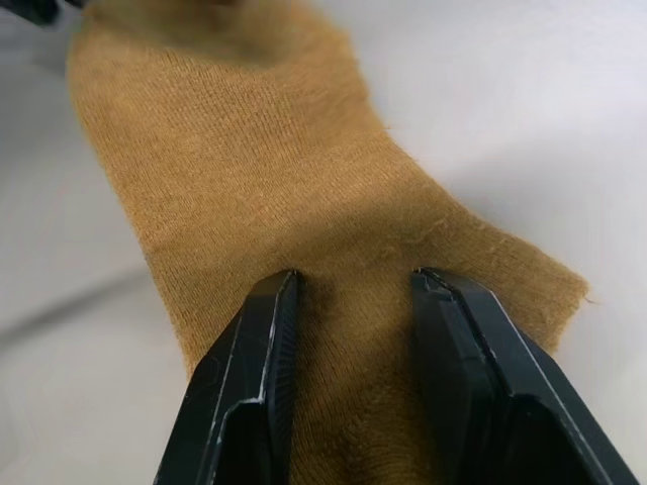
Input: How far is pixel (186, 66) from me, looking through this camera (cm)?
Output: 12 centimetres
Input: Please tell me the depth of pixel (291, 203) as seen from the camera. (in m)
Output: 0.11 metres
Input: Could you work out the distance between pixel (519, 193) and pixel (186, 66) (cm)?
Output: 11 centimetres
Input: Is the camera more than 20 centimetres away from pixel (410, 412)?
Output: Nope
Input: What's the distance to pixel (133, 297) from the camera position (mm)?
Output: 106 millimetres
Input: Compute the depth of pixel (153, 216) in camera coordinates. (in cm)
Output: 11 centimetres
